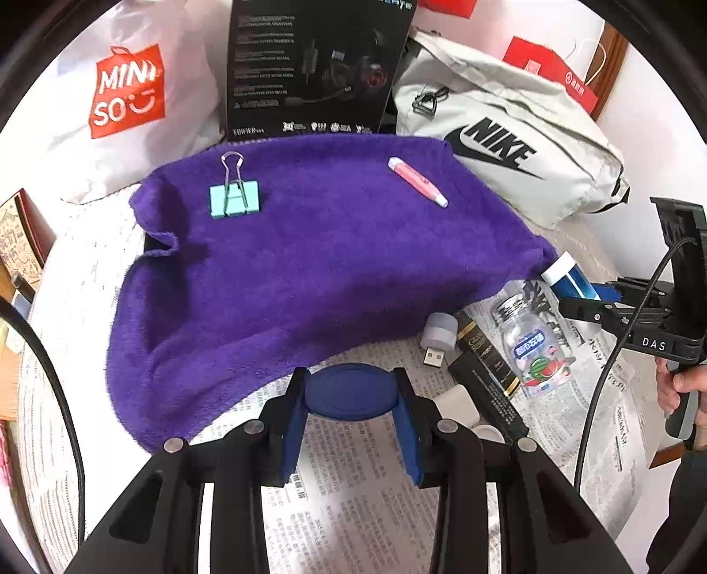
The surface at (268, 200) farther than the surface at (427, 527) by?
a) 6.3 cm
b) 11.0 cm
c) 3.7 cm
d) 2.1 cm
-> b
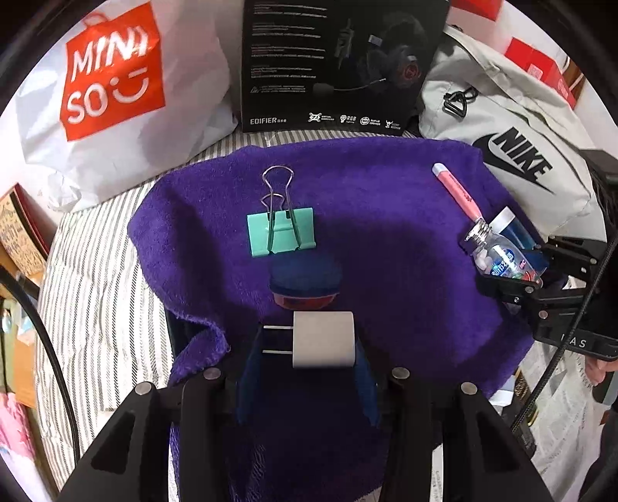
The surface at (406, 360) farther than the surface at (184, 282) by?
a) 9.6 cm
b) 2.0 cm
c) 4.4 cm
d) 21.0 cm
-> b
